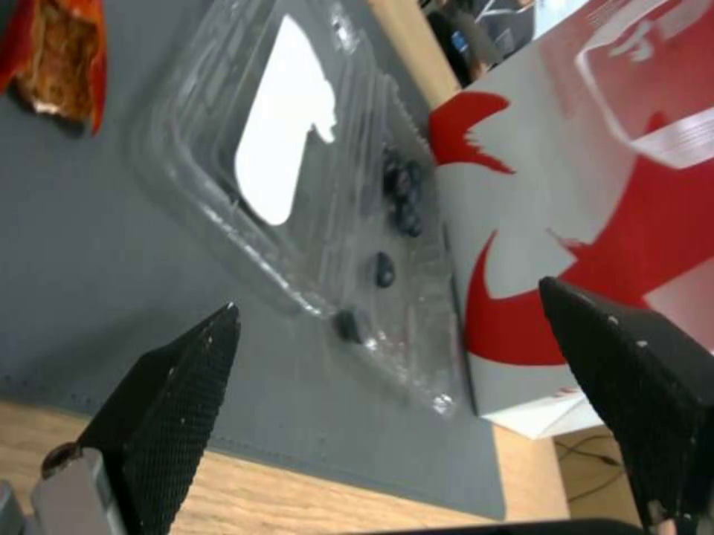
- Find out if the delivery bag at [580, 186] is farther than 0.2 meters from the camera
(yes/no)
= yes
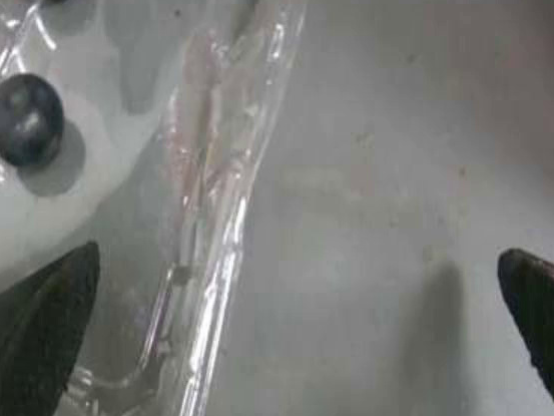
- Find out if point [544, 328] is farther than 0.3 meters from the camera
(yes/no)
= no
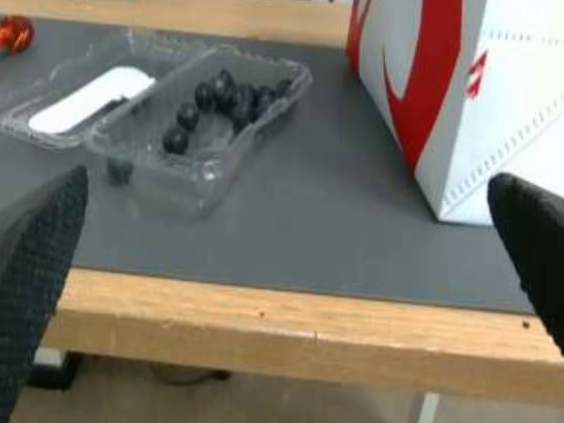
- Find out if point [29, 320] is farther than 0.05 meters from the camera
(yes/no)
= yes
